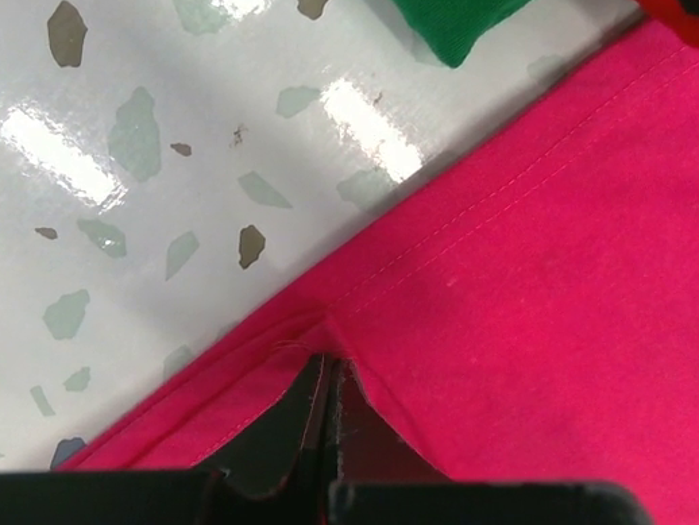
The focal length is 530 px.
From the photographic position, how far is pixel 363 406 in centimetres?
10.3

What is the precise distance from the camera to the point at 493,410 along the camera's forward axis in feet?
0.58

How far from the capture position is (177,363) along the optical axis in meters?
0.16

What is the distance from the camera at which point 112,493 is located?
0.03 metres

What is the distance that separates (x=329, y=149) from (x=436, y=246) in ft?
0.14

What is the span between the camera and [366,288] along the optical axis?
0.505ft

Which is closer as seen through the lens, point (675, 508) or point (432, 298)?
point (432, 298)

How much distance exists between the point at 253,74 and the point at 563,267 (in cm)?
10.6

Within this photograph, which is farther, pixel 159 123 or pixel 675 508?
pixel 675 508

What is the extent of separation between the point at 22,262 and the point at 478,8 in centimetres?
12.9

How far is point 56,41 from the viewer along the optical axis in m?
0.12

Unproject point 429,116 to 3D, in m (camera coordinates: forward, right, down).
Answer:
(0.142, 0.022, -0.039)

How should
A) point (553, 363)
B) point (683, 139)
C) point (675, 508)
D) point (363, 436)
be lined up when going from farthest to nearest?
1. point (675, 508)
2. point (553, 363)
3. point (683, 139)
4. point (363, 436)

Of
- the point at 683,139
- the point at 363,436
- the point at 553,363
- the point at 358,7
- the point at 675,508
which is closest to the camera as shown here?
the point at 363,436

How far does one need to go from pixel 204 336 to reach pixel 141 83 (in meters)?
0.07

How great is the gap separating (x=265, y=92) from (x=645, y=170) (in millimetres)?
112

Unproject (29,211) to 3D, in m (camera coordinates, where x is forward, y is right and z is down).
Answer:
(0.136, -0.082, -0.013)

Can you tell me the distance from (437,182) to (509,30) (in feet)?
0.14

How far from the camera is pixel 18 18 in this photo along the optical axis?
4.79 inches

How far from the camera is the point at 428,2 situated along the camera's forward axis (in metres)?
0.11

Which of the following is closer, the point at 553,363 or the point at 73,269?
the point at 73,269

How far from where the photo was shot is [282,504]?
5.3 centimetres

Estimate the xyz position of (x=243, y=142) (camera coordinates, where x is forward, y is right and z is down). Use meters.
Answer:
(0.138, -0.027, -0.031)
